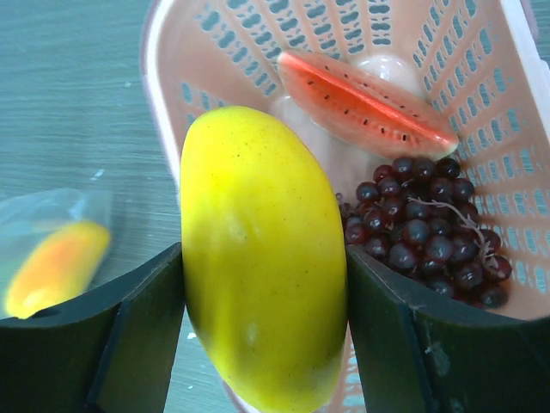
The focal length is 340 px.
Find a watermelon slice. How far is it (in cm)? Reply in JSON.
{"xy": [365, 111], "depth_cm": 26.5}
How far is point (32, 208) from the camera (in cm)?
48.3
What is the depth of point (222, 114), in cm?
12.1
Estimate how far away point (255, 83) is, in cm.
31.1
